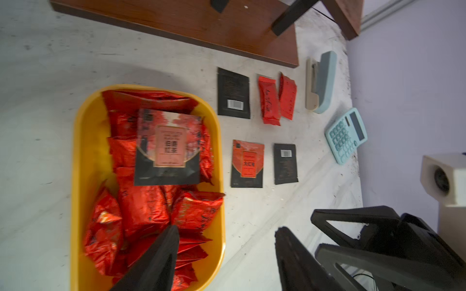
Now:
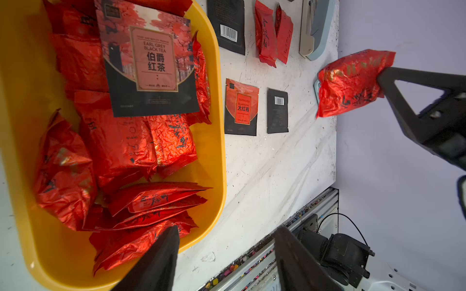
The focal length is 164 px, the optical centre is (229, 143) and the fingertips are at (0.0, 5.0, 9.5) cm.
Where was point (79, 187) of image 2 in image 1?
[110, 241]
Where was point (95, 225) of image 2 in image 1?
[117, 272]
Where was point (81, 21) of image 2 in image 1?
[127, 121]
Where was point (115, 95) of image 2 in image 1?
[137, 171]
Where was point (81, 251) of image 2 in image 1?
out of view
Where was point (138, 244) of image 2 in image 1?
out of view
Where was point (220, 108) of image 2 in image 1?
[221, 173]
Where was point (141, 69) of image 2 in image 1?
[159, 152]
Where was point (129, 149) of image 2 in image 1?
[148, 210]
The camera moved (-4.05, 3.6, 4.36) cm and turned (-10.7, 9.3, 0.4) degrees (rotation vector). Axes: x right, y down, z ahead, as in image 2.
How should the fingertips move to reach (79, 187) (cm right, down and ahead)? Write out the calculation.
In image 1: (110, 241)
Lens distortion: small, but non-square pixels can throw off triangulation
Depth by eye ≈ 12.3 cm
Right of the camera ≈ -11.3 cm
Down from the camera ≈ 3.1 cm
Offset = (right, down, depth) - fingertips = (-11.3, 3.1, 12.3) - (0.0, 5.0, 9.5) = (-11.3, -1.9, 2.8) cm
Between the fingers? no
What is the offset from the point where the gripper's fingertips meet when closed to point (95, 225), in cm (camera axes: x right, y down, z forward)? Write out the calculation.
In image 1: (117, 272)
Lens distortion: small, but non-square pixels can throw off triangulation
Depth by eye ≈ 13.2 cm
Right of the camera ≈ -10.8 cm
Down from the camera ≈ 6.2 cm
Offset = (right, down, depth) - fingertips = (-10.8, 6.2, 13.2) - (0.0, 5.0, 9.5) = (-10.8, 1.2, 3.7) cm
Between the fingers? no
